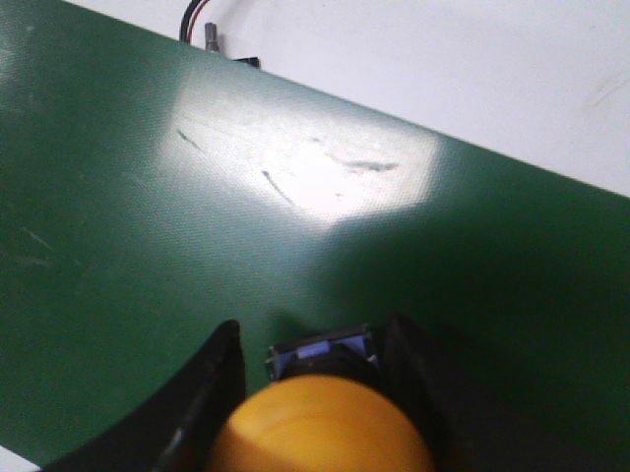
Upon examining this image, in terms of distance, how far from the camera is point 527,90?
0.703ft

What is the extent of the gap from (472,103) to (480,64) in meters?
0.018

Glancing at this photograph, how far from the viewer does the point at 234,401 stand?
9.9 cm

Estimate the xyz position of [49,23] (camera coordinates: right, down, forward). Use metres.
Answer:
(-0.091, -0.070, 0.169)

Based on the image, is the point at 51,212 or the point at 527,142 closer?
the point at 51,212

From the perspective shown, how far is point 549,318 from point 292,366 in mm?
82

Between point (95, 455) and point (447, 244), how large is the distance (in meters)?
0.109

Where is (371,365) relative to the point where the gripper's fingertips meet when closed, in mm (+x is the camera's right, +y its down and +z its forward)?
(10, 0, -8)

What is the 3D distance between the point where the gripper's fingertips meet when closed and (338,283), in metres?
0.036

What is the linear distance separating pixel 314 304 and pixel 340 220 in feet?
0.089

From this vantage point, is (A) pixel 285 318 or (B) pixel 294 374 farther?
(A) pixel 285 318

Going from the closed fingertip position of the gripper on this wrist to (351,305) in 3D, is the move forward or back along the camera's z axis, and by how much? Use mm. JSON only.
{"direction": "forward", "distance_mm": 32}

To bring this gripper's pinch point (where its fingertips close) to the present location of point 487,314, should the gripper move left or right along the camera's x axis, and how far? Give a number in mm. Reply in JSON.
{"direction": "right", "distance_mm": 49}

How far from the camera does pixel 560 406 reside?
13.9 cm

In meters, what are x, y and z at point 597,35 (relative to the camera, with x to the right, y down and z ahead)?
(0.124, -0.082, 0.212)

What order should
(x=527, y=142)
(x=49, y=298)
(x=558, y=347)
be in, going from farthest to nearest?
(x=527, y=142) → (x=49, y=298) → (x=558, y=347)

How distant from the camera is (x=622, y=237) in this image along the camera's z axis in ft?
0.456

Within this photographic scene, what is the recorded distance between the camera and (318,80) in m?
0.226

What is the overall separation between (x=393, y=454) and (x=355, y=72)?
18.4 cm

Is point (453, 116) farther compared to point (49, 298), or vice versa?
point (453, 116)

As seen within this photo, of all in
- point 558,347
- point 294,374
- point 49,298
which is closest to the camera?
point 294,374

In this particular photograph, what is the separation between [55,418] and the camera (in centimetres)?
16.0

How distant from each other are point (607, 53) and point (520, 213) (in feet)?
0.389

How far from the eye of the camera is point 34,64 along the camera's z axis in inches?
6.67

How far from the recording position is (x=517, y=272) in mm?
142

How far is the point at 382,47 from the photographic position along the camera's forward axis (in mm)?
224

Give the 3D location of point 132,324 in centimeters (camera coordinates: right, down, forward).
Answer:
(-5.8, 3.3, 15.9)
